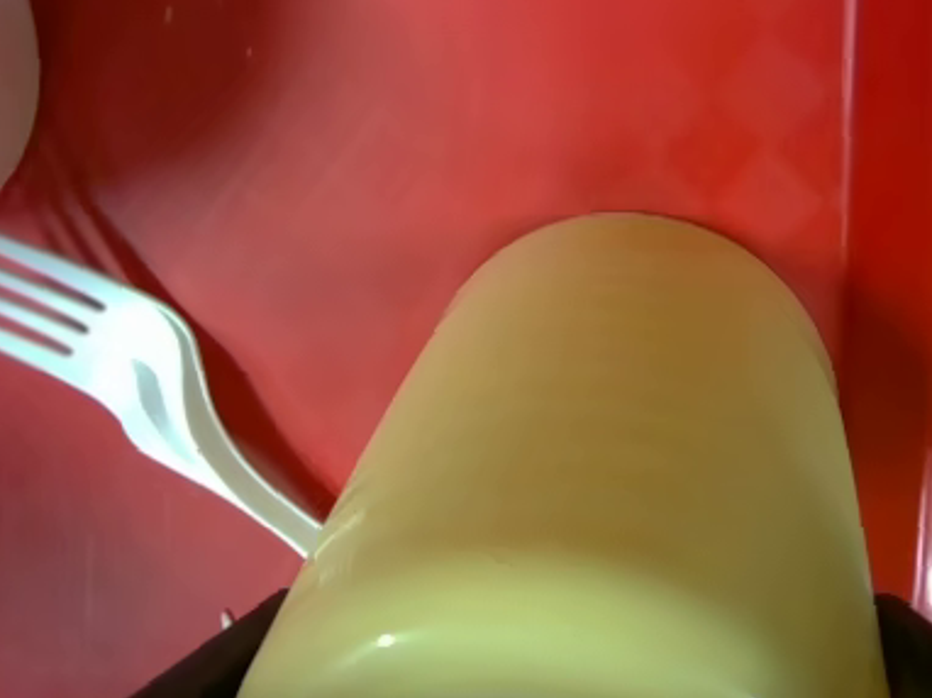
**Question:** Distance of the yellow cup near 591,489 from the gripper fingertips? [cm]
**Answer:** 3.4 cm

